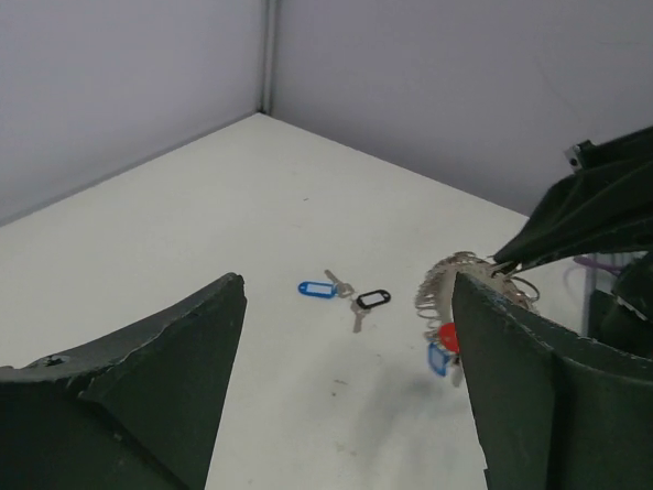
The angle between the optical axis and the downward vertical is 51°.
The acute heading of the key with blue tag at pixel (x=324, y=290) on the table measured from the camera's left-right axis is 6°.
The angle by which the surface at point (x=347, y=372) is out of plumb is 90°.
